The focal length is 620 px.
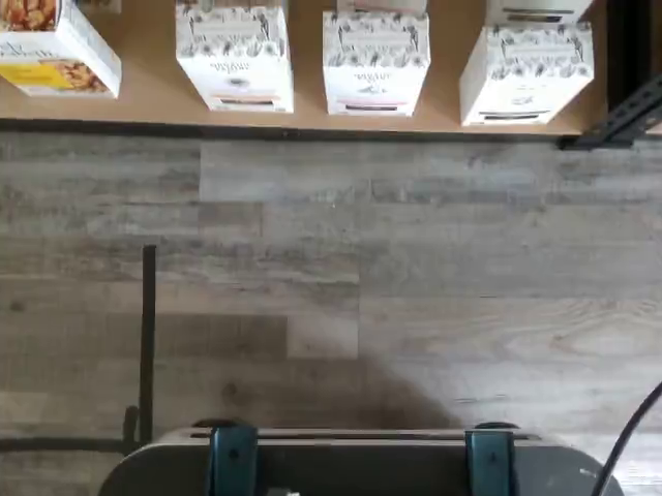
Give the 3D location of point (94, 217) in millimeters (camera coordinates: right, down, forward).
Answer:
(-374, -64, 956)

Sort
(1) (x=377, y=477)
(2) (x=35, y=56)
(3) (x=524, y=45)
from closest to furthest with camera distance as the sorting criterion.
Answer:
(1) (x=377, y=477) < (3) (x=524, y=45) < (2) (x=35, y=56)

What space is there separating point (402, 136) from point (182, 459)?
0.589m

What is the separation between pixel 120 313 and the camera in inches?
37.04

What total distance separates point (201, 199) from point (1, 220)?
0.305m

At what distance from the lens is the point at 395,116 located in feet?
2.913

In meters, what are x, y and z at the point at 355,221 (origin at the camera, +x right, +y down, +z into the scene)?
(0.023, -0.057, 0.946)

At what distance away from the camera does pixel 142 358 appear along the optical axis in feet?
3.062

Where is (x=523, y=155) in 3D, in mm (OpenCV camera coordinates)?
(281, -158, 954)

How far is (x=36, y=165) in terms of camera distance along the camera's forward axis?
964 mm

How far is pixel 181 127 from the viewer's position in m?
0.923

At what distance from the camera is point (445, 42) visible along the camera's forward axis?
0.896m

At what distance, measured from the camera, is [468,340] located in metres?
0.924

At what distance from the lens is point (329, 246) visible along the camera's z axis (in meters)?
0.942

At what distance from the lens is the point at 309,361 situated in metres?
0.925

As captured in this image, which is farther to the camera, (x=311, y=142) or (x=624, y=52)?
(x=311, y=142)

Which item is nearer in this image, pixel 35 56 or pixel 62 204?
pixel 35 56

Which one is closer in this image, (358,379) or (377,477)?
(377,477)

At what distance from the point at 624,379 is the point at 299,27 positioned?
2.281 ft

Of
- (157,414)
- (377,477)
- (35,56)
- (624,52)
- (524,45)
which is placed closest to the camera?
(377,477)

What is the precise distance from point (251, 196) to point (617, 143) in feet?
1.809

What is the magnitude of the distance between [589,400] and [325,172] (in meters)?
0.514

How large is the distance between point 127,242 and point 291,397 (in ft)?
1.119
